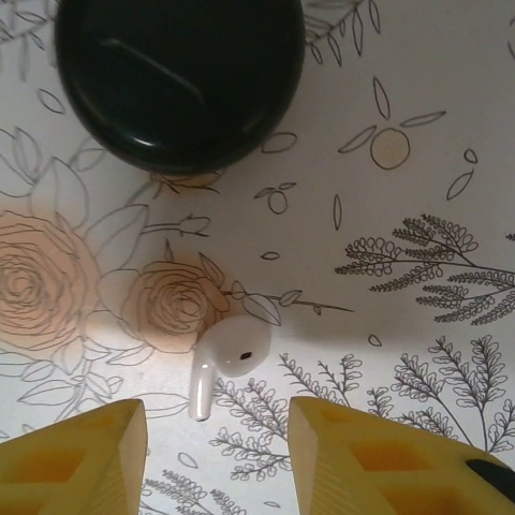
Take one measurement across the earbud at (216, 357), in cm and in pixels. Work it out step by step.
Actual size ≈ 1.4 cm
Opposite edges: (199, 341), (235, 376)
Size in pixels = √((235 − 199)² + (376 − 341)²) = 50 px
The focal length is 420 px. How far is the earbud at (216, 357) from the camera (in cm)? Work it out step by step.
Distance = focal length × actual size ÷ size in pixels = 420 × 1.4 ÷ 50 = 11.8 cm
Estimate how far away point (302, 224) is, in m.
0.103
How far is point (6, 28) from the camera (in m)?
0.095
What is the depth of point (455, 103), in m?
0.094
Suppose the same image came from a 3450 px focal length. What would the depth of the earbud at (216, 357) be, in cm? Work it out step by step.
Distance = focal length × actual size ÷ size in pixels = 3450 × 1.4 ÷ 50 = 96.6 cm
